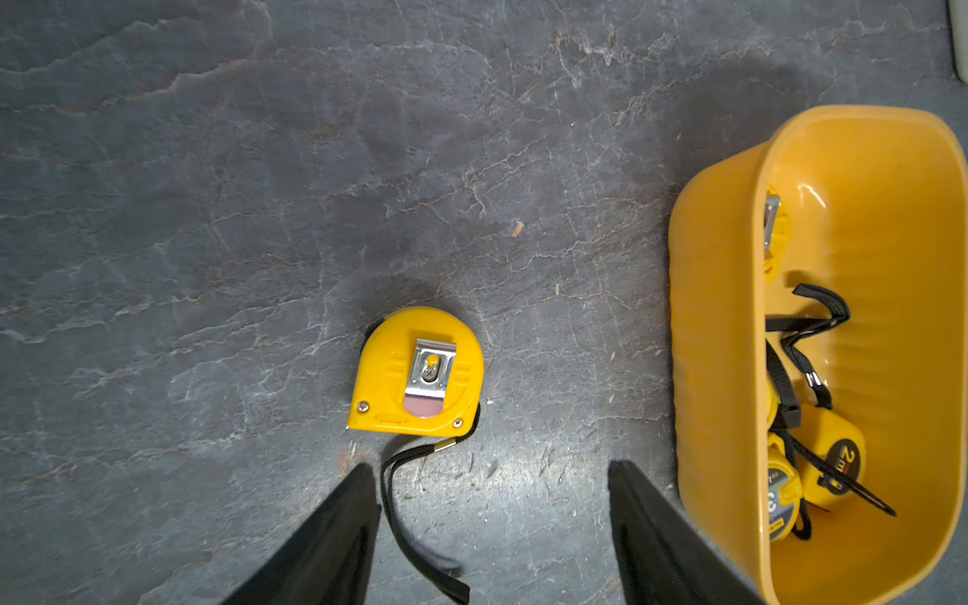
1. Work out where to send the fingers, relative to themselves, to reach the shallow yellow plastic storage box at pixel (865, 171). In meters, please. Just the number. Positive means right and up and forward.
[0.232, 0.057, 0.155]
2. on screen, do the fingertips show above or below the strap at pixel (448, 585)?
above
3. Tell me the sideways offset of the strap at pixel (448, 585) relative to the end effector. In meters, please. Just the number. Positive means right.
-0.020
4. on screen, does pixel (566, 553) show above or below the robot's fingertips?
below
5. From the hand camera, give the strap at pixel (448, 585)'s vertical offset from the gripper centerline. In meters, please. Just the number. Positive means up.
-0.116
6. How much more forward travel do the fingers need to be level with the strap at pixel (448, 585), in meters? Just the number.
0.030
